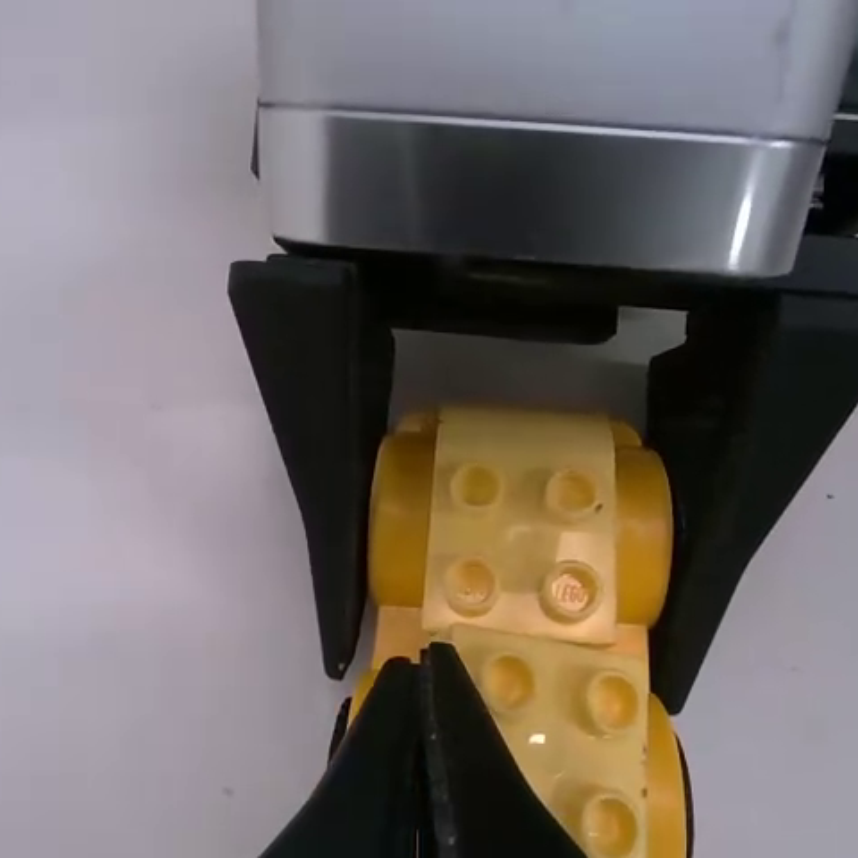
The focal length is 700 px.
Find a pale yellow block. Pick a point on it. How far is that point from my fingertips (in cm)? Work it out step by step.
Where the fingertips would meet: at (421, 689), depth ≈ 9.5 cm
Pale yellow block: at (522, 501), depth ≈ 12.0 cm
Ahead = object depth − fingertip depth = 12.0 − 9.5 = 2.5 cm
Right of the fingertips ≈ 1.8 cm
Down from the fingertips ≈ -2.3 cm
Total distance = √(ahead² + right² + down²) = √(2.5² + 1.8² + (-2.3)²) = 3.8 cm
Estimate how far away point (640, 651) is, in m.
0.119
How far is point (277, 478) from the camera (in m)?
0.170
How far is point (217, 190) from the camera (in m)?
0.209
